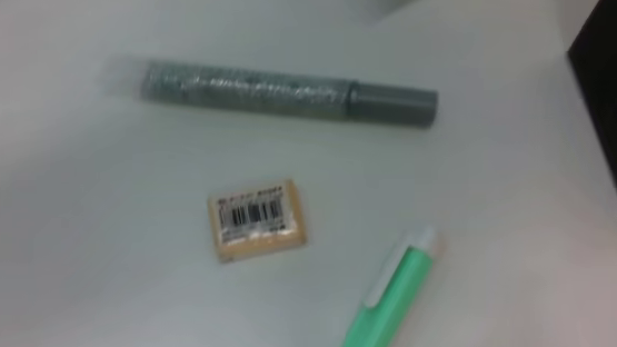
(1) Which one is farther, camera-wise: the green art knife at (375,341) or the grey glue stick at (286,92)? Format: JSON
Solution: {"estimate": "grey glue stick"}
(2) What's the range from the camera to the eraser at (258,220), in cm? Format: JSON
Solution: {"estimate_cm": 23.3}
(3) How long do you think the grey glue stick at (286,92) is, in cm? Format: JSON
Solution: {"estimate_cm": 12.0}
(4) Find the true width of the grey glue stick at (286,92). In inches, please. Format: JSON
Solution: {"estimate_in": 0.6}
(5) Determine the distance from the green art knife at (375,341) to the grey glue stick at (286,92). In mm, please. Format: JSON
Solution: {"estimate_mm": 94}
